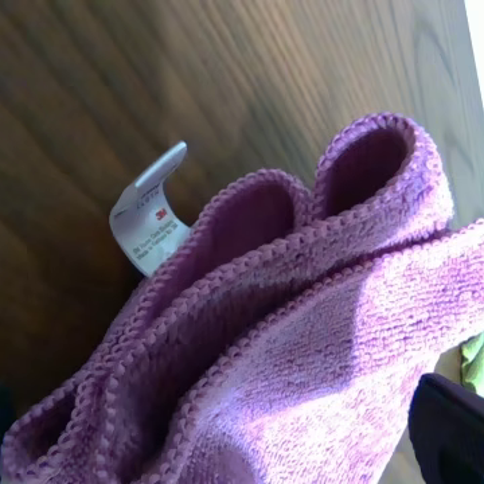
> The white tag at (149, 230): left or right of the hand?
left
> If the gripper moves 10 millimeters in the direction it points, is it still short of the purple cloth at (340, 340), or not?
Yes
> how far do the fingers have to go forward to get to the white tag at (149, 230)
Report lengths in millimetres. A rough figure will do. Leave out the unit.
43
> Does the purple cloth at (340, 340) appear on the left or right relative to the tool tip?
right
